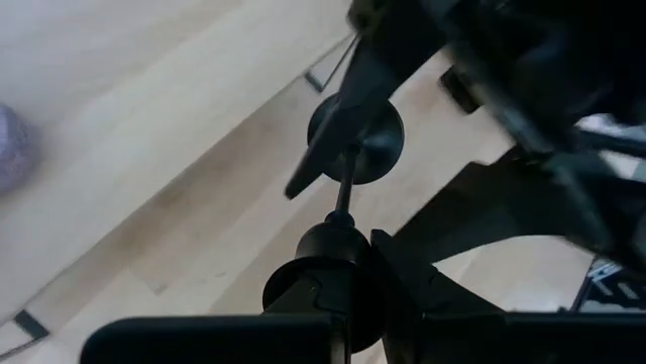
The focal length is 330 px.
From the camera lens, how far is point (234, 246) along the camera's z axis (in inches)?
14.87

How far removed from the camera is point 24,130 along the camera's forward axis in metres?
0.192

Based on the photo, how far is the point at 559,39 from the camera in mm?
98

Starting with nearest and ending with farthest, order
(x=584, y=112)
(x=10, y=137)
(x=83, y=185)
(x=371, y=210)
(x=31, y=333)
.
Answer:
(x=584, y=112) → (x=10, y=137) → (x=83, y=185) → (x=31, y=333) → (x=371, y=210)

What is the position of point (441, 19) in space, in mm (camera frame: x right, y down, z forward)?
(37, -52, 102)

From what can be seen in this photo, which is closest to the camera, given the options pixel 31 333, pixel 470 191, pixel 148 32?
pixel 470 191

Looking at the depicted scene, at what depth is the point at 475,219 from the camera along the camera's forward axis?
4.85 inches

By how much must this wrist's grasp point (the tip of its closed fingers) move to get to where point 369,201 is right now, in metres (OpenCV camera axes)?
(0.049, 0.003, 0.329)

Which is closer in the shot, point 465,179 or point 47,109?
point 465,179

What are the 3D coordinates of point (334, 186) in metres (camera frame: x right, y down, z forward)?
(0.011, 0.002, 0.427)

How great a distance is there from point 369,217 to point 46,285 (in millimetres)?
329

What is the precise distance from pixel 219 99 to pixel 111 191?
101 mm

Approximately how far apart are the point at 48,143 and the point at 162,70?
0.089 m

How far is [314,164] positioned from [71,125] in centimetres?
19.9

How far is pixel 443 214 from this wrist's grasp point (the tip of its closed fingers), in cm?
4.7

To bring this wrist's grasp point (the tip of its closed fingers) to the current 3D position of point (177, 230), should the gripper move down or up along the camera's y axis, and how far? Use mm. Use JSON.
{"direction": "down", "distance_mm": 31}

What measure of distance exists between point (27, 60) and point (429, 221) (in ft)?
0.909

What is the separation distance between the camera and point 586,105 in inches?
4.10

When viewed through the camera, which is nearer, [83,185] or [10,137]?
[10,137]

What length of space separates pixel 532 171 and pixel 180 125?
0.737 feet

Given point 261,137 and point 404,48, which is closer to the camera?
point 404,48

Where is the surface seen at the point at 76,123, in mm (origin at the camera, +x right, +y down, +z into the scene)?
(-171, -42, 221)

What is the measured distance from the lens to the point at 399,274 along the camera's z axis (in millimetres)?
73

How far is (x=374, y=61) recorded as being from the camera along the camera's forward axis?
0.108 meters

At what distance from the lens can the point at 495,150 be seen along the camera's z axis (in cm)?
52.1

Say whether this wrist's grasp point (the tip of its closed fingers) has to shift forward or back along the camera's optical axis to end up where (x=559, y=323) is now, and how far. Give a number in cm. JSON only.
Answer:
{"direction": "back", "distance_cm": 7.5}

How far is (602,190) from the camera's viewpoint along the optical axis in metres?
0.121
